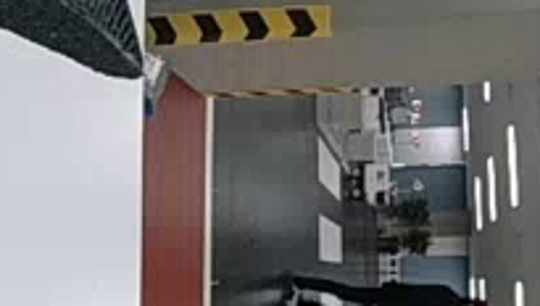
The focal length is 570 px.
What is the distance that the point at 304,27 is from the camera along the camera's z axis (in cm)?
231.7

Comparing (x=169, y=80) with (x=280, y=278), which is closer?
(x=169, y=80)

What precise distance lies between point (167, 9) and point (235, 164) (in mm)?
1503

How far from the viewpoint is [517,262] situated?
7.514m

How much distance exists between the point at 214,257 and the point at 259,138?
131.0 cm

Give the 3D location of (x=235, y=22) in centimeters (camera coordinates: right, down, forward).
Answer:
(-12.3, -51.2, 237.2)

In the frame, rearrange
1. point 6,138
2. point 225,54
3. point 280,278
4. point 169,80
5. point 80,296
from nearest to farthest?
point 6,138, point 80,296, point 225,54, point 169,80, point 280,278

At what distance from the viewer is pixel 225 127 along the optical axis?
3.621 meters

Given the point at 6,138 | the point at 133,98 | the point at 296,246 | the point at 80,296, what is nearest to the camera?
the point at 6,138

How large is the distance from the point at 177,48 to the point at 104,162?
2059 millimetres

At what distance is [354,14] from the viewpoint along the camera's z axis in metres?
2.254

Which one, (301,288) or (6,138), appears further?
(301,288)

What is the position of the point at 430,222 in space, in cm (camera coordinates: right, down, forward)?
(251.2, 108.8, 863.8)

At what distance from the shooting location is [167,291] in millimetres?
2670

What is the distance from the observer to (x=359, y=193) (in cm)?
862.6

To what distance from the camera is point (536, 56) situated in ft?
8.096

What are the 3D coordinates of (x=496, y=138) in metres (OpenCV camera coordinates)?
(3.173, -0.215, 7.685)

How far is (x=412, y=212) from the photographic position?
8610mm

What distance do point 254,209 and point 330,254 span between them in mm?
3530

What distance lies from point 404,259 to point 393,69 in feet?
20.843

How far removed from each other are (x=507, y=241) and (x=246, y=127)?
5117 millimetres

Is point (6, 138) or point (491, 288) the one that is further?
point (491, 288)

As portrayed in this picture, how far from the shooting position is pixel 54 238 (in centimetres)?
49.6
